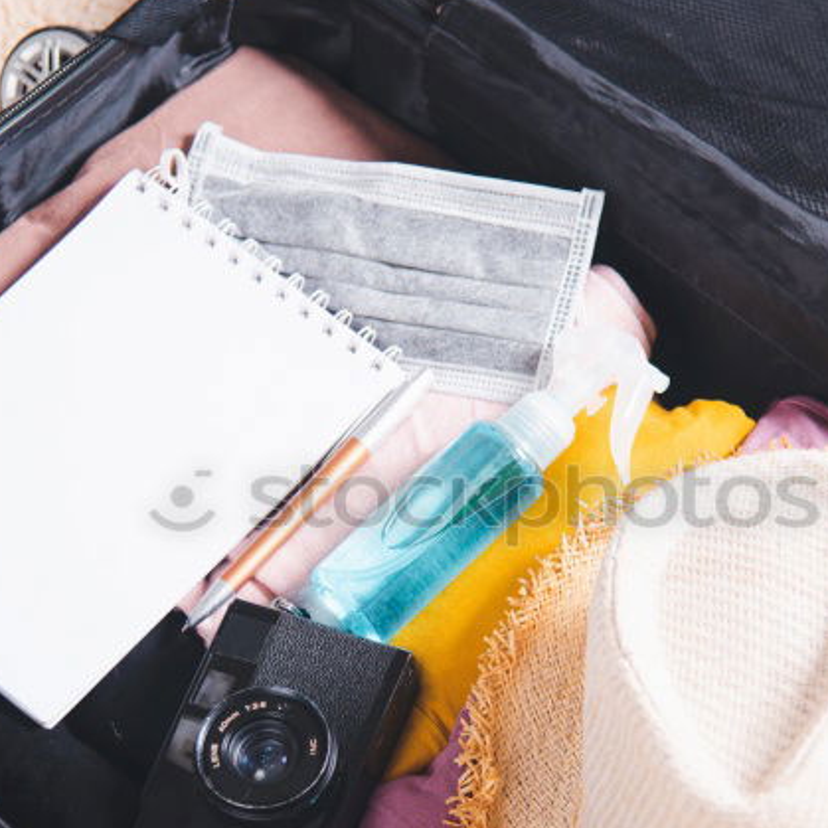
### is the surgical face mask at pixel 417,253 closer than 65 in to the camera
Yes.

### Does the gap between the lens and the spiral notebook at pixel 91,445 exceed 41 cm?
Yes.

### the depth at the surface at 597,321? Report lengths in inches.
Maybe 25.7 in.

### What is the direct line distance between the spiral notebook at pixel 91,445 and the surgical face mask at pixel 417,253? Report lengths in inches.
approx 5.8 in

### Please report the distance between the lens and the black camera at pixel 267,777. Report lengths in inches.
It's 22.1 in away.

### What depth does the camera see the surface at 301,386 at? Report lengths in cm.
That's 63.5 cm.

